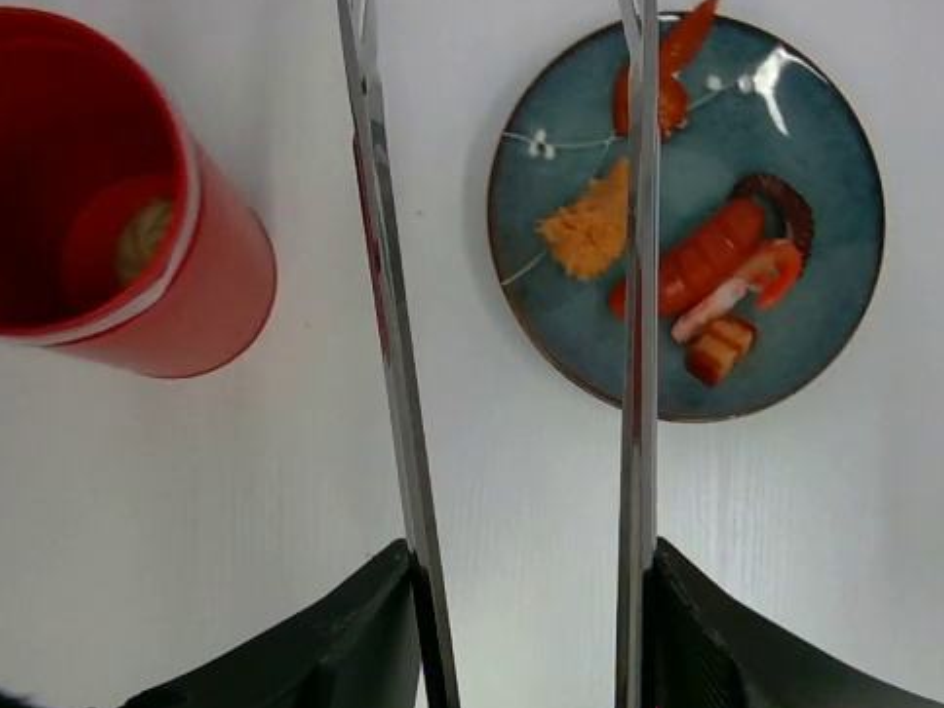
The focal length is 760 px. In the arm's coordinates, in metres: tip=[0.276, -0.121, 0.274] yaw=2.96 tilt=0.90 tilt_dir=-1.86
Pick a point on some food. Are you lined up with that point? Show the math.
Food: pixel (586, 233)
Going straight down, the gripper lands at: (468, 506)
Gap right in the image ≈ 0.055 m
Gap up in the image ≈ 0.133 m
Image right, in the arm's axes = (cos(yaw), sin(yaw)) = (cos(2.96), sin(2.96)) = (-0.984, 0.181)
Image up, in the arm's axes = (-sin(yaw), cos(yaw)) = (-0.181, -0.984)
Move = gap right × image right + gap up × image up = 0.055 × (-0.984, 0.181) + 0.133 × (-0.181, -0.984) = (-0.078, -0.121) m
New position = tip + move = (0.276, -0.121) + (-0.078, -0.121) = (0.198, -0.242) m
Distance to move = √((-0.078)² + (-0.121)²) = 0.144 m
Lined up (within 0.02 m)? 0.144 ≥ 0.02, so no
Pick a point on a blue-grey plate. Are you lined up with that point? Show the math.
Blue-grey plate: pixel (769, 114)
Going straight down, the gripper lands at: (468, 506)
Gap right in the image ≈ 0.160 m
Gap up in the image ≈ 0.209 m
Image right, in the arm's axes = (cos(yaw), sin(yaw)) = (cos(2.96), sin(2.96)) = (-0.984, 0.181)
Image up, in the arm's axes = (-sin(yaw), cos(yaw)) = (-0.181, -0.984)
Move = gap right × image right + gap up × image up = 0.160 × (-0.984, 0.181) + 0.209 × (-0.181, -0.984) = (-0.195, -0.177) m
New position = tip + move = (0.276, -0.121) + (-0.195, -0.177) = (0.081, -0.298) m
Distance to move = √((-0.195)² + (-0.177)²) = 0.263 m
Lined up (within 0.02 m)? 0.263 ≥ 0.02, so no
